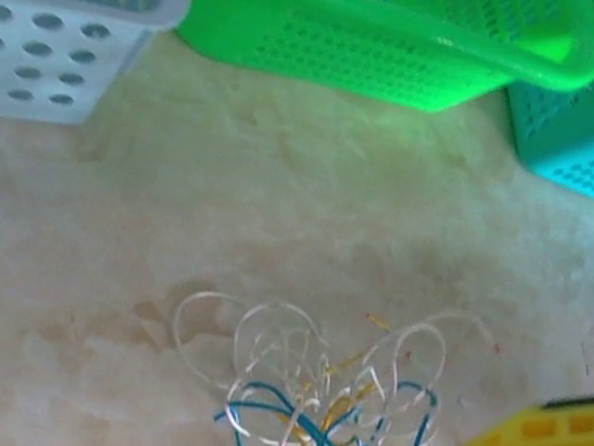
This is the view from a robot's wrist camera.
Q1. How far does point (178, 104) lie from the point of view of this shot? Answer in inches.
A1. About 11.5 inches.

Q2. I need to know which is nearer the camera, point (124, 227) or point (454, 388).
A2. Point (124, 227).

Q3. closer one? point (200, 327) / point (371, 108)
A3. Point (200, 327).

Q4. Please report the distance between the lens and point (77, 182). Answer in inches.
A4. About 9.8 inches.

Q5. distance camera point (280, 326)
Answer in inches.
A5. About 10.9 inches.

